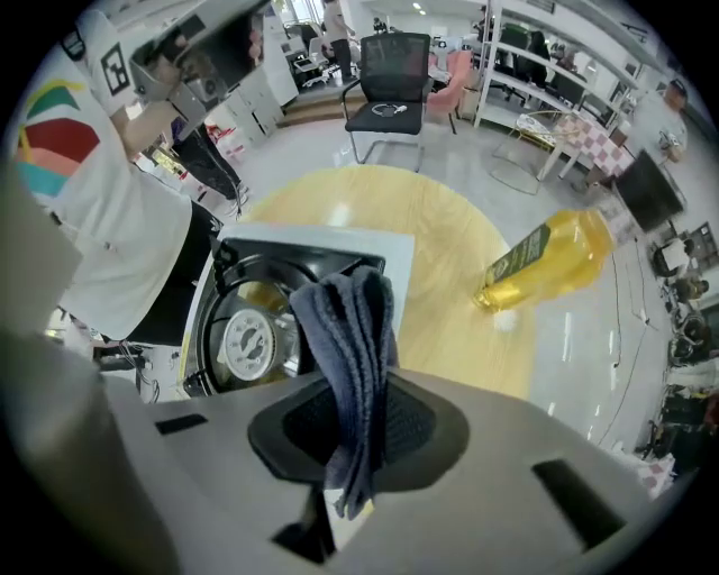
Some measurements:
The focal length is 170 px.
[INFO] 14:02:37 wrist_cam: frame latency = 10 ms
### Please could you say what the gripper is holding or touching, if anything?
The gripper is holding a dark blue-grey cloth.

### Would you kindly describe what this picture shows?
A wide-angle view from a gripper shows a dark cloth held over a round wooden table with a gas stove and a bottle of yellow liquid, in a busy room with chairs, shelves and several people.

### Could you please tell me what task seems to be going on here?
Wiping down a stove

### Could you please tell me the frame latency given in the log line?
10 ms

### depth from camera for the burner located at (248, 343)
Reply in plain English.
The camera is 14.9 cm from the burner located at (248, 343).

